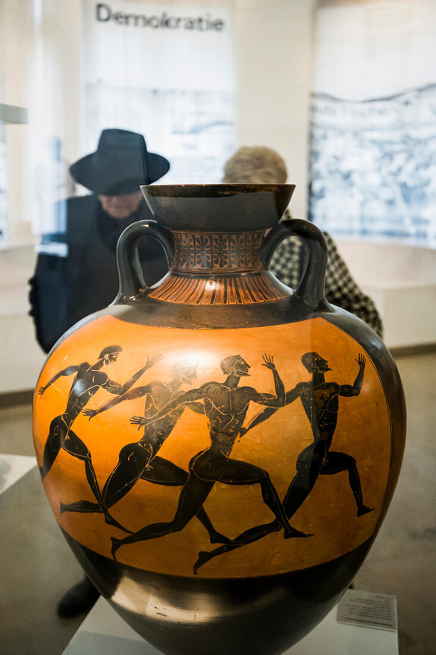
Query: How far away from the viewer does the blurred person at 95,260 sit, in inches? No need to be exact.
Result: ~131 inches
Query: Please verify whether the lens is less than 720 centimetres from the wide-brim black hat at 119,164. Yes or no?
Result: yes
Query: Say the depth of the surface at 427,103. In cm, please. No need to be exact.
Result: ~393 centimetres
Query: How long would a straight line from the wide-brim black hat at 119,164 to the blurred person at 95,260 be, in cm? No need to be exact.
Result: ~35 centimetres
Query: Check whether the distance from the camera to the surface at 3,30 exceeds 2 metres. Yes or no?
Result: yes
